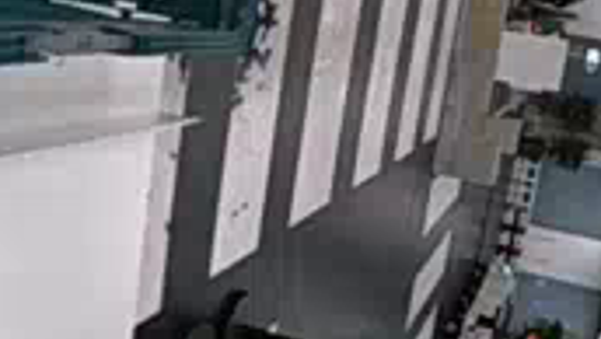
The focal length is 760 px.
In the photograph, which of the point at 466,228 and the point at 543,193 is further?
the point at 543,193

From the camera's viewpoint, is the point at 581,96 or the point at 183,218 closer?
the point at 183,218

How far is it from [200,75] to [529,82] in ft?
22.90

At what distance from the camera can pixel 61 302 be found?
2.085ft

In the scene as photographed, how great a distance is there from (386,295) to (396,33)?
224.5cm

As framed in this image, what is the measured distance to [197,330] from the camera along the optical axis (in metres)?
2.70

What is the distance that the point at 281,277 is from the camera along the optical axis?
11.468ft

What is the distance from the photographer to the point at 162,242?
239.5cm

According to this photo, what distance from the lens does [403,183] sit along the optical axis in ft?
18.22

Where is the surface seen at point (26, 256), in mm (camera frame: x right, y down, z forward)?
(-200, 63, 583)

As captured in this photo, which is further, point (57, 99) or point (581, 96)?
point (581, 96)

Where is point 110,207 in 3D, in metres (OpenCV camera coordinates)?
(-0.161, 0.032, 0.669)

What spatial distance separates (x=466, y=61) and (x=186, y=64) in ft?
16.30

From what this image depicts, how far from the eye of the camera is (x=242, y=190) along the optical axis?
9.400ft

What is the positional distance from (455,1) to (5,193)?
19.150ft

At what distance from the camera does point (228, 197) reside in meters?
2.77

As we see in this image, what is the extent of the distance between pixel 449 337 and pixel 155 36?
9.73 metres

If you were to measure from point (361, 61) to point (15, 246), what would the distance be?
3452 millimetres

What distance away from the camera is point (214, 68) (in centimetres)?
245.2

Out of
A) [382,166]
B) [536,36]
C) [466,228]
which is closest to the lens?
[382,166]

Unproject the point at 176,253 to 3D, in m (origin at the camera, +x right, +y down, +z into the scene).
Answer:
(-0.390, 0.265, 2.495)

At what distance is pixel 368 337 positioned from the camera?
5.49m

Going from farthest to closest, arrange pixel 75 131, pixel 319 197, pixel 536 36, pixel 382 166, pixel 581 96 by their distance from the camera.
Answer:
pixel 581 96
pixel 536 36
pixel 382 166
pixel 319 197
pixel 75 131
